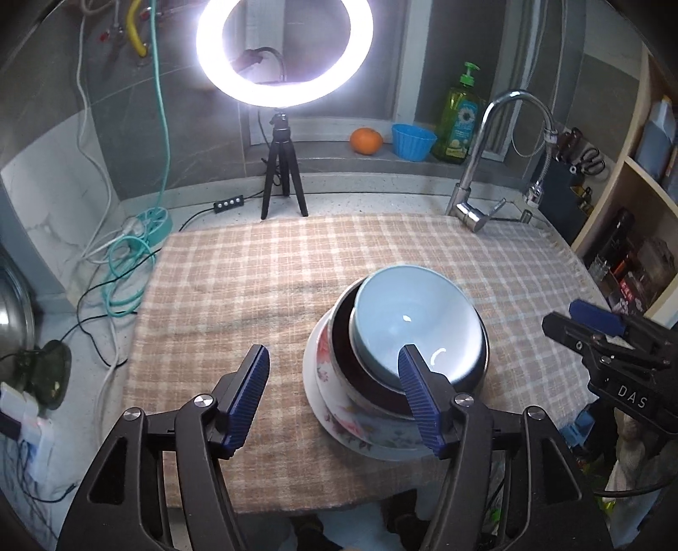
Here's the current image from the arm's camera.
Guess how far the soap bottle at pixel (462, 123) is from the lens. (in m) 0.493 m
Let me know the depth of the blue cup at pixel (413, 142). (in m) 0.511 m
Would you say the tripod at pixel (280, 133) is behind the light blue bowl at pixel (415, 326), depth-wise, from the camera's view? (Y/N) Y
